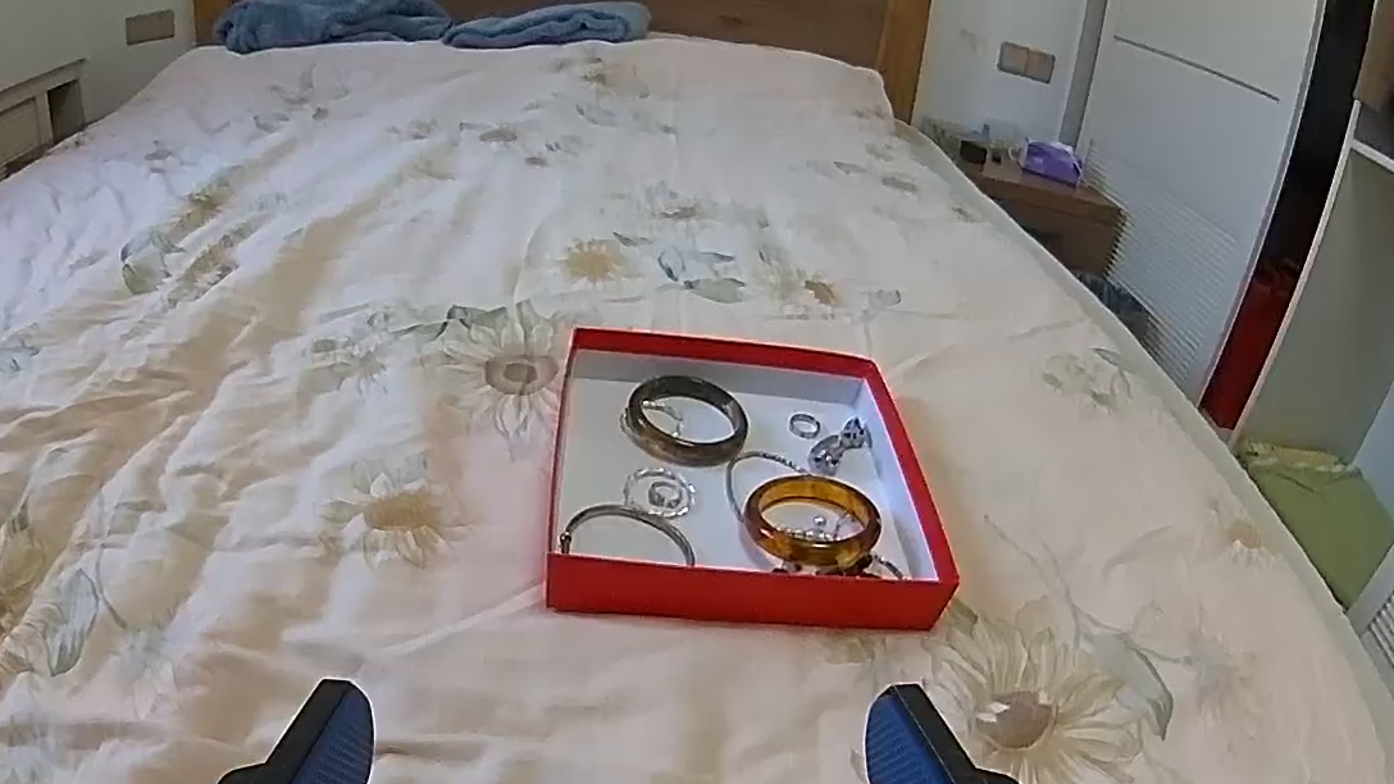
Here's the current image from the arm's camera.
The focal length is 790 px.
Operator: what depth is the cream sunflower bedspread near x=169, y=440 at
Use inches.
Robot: Roughly 18.4 inches from the viewpoint.
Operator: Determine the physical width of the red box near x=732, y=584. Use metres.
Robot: Probably around 0.218 metres.
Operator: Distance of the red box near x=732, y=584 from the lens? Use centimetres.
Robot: 36.6 centimetres.
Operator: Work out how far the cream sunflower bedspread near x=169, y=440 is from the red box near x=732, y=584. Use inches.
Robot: The distance is about 14.8 inches.
